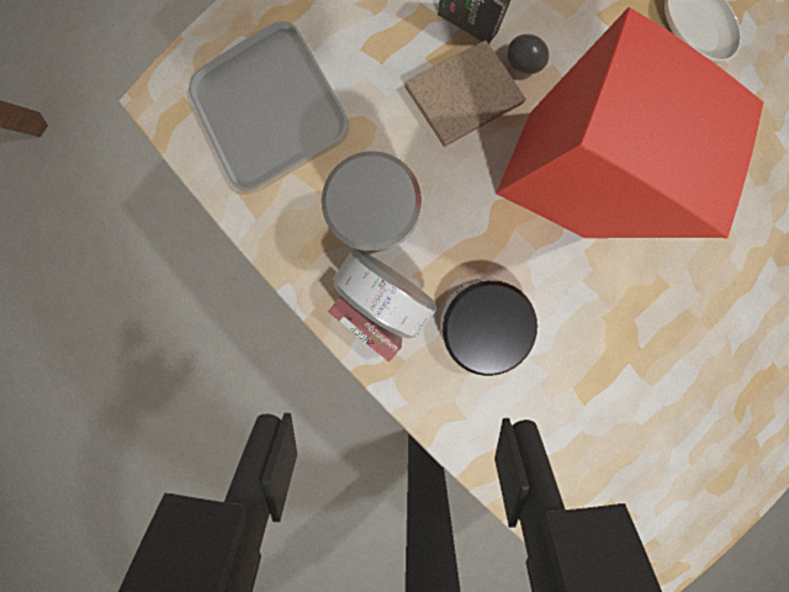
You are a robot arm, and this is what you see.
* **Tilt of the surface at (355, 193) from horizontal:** 0 deg
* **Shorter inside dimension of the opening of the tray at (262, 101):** 119 mm
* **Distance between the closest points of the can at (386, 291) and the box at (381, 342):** 6 mm
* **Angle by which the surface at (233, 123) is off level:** 0 deg
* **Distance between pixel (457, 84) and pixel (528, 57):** 69 mm
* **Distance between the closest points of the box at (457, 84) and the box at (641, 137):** 11 mm
